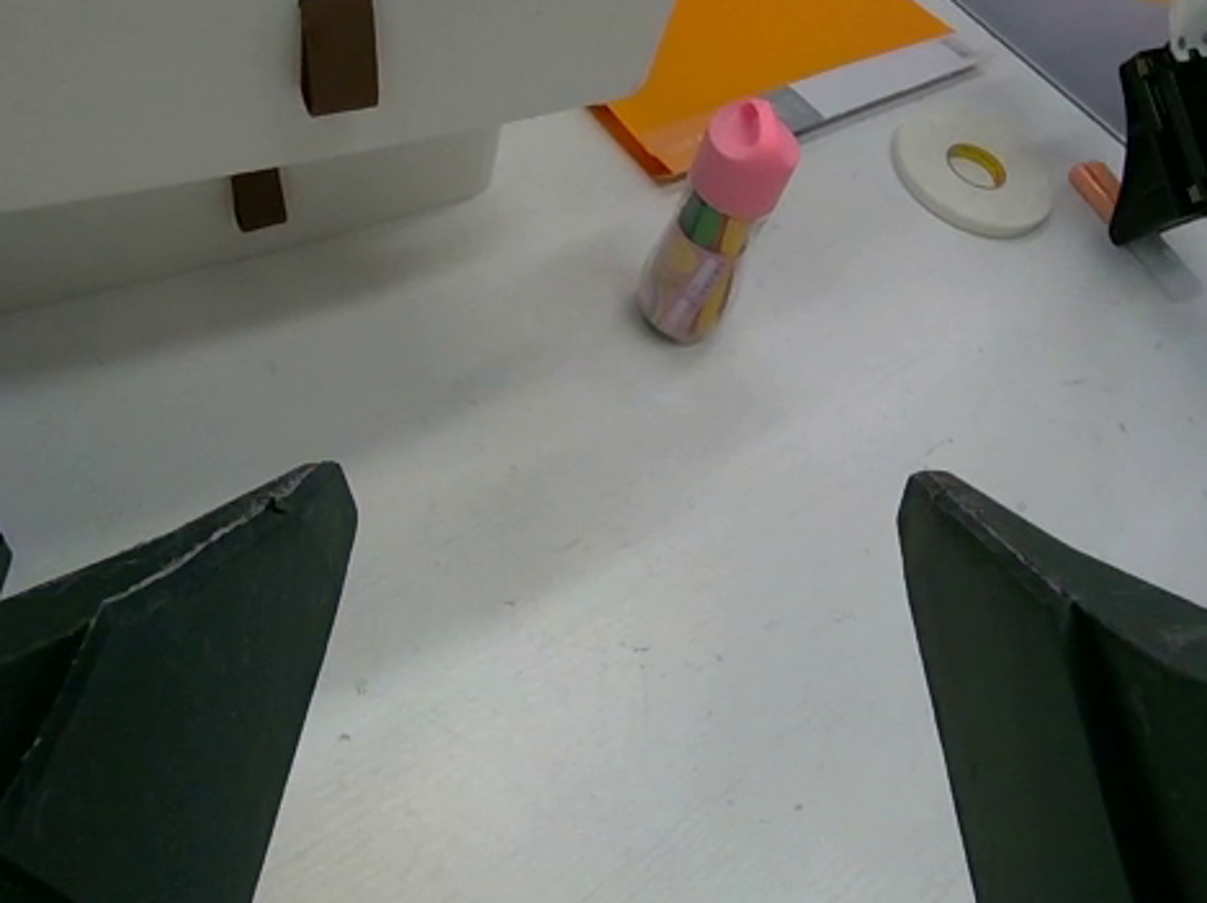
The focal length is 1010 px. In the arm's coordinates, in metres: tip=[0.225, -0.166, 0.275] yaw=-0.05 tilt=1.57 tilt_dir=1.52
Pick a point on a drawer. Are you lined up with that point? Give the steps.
Drawer: pixel (119, 60)
Going straight down, the gripper lands at: (440, 890)
Error right in the picture ≈ -0.126 m
Error up in the picture ≈ 0.148 m
Picture right, in the arm's axes = (cos(yaw), sin(yaw)) = (cos(-0.05), sin(-0.05)) = (0.999, -0.050)
Picture up, in the arm's axes = (-sin(yaw), cos(yaw)) = (0.050, 0.999)
Move = error right * picture right + error up * picture up = -0.126 * (0.999, -0.050) + 0.148 * (0.050, 0.999) = (-0.118, 0.154) m
New position = tip + move = (0.225, -0.166) + (-0.118, 0.154) = (0.107, -0.012) m
Distance to move = sqrt((-0.118)^2 + 0.154^2) = 0.194 m
Lined up (within 0.02 m)? 0.194 >= 0.02, so no
